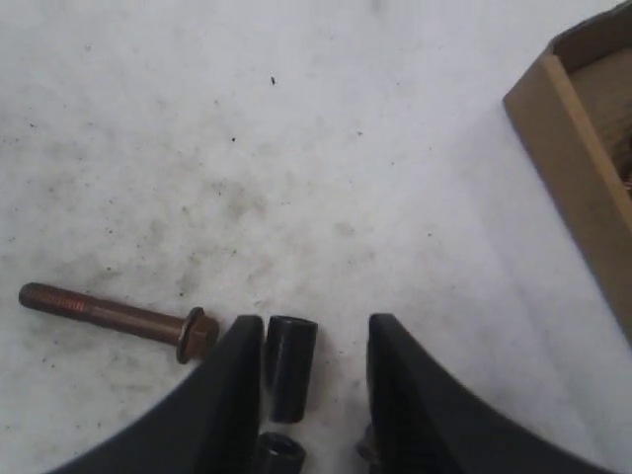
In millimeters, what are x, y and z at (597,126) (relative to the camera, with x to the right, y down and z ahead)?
(110, -34, 192)

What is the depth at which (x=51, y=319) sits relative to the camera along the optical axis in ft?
0.611

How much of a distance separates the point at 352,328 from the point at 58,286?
4.47 inches

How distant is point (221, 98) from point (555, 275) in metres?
0.148

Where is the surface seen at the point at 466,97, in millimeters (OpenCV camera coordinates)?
(60, -47, 196)

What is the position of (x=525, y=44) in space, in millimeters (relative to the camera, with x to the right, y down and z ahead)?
(85, -69, 198)

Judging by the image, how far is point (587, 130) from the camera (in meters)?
0.153

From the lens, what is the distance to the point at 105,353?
0.184m

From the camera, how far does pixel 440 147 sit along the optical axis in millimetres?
193

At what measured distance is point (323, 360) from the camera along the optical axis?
18.3 centimetres

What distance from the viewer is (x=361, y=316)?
18.5 centimetres

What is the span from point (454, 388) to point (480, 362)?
0.358 feet

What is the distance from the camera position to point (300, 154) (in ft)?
0.635

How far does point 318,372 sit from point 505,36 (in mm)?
153

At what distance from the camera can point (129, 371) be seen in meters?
0.183

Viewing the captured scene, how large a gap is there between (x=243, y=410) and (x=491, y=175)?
0.140 metres

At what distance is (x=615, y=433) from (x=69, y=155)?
0.764ft

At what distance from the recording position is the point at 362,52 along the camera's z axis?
199mm
